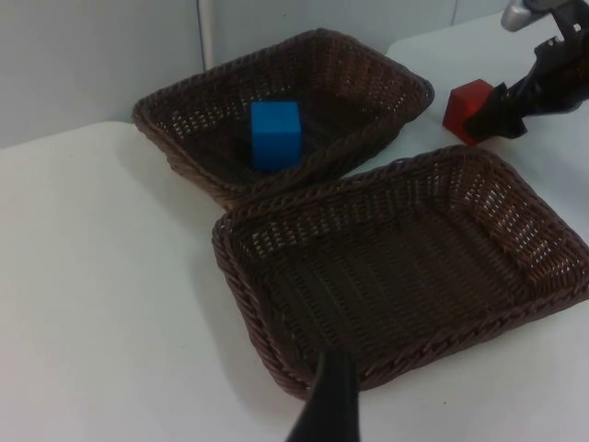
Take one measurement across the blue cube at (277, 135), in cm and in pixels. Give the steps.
Physical size ≈ 4.9 cm
Endpoints: (252, 137), (301, 135)
Apparent size = √((301 − 252)² + (137 − 135)²) = 49 px
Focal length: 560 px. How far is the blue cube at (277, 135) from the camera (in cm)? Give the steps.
Depth = focal length × physical size / apparent size = 560 × 4.9 / 49 = 56.0 cm
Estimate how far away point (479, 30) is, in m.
0.855
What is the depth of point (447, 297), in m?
0.502
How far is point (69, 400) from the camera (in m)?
0.440
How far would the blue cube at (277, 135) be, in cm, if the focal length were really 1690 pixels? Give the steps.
Depth = focal length × physical size / apparent size = 1690 × 4.9 / 49 = 169.0 cm
